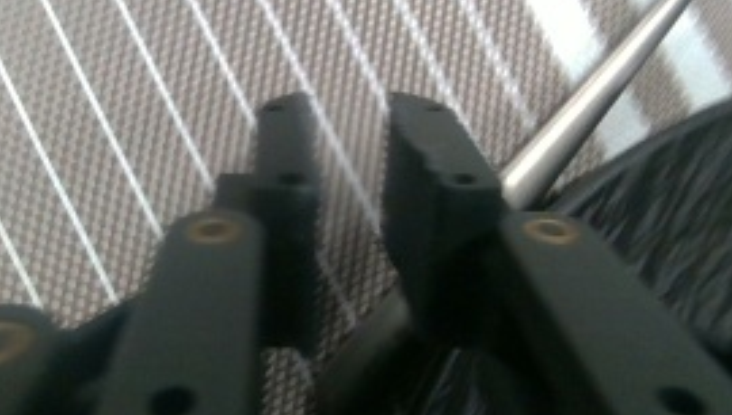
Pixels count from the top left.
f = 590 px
The round mat seen at [714, 231] has a depth from the camera of 4.3 in.
The photo places pixel [654, 20] at a depth of 5.0 in.
Checking pixel [155, 55] against pixel [719, 69], the farther from the camera turns out to be pixel [719, 69].
Between pixel [397, 196] and pixel [524, 166], the object deeper in the scene is pixel [524, 166].
Relative to the camera, pixel [326, 117] sits at a depth of 4.4 in.
The distance from the camera to pixel [432, 52] is 4.6 in.
